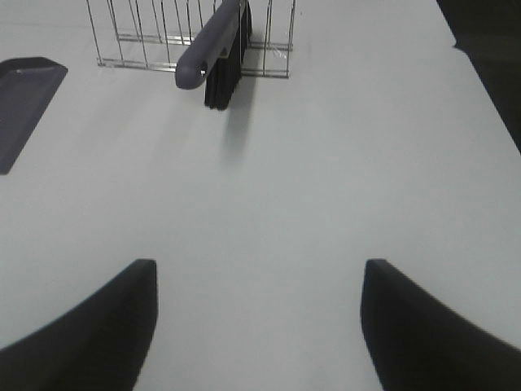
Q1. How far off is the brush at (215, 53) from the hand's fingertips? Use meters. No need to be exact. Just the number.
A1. 0.37

